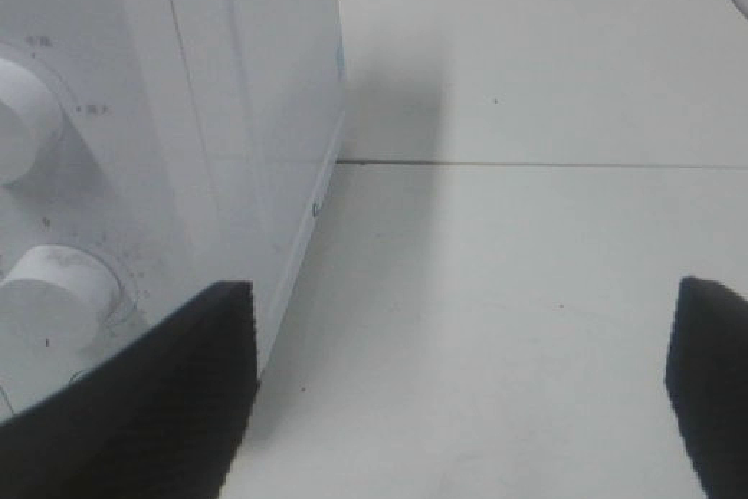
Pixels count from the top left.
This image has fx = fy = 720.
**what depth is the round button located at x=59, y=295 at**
24.7cm

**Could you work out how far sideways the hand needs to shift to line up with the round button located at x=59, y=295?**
left: 13.4cm

